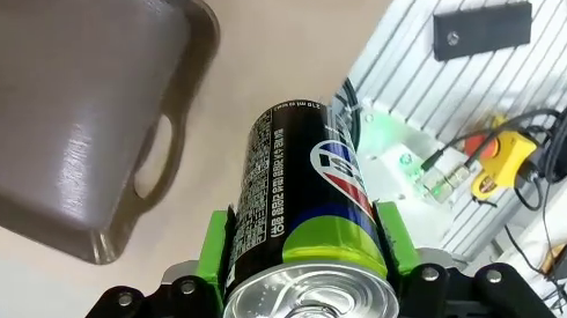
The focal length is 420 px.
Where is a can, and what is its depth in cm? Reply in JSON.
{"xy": [310, 297], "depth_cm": 10.1}
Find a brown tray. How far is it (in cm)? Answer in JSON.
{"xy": [56, 56], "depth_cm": 29.5}
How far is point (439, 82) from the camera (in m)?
0.53
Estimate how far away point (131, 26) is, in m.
0.29
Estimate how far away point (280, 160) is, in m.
0.14
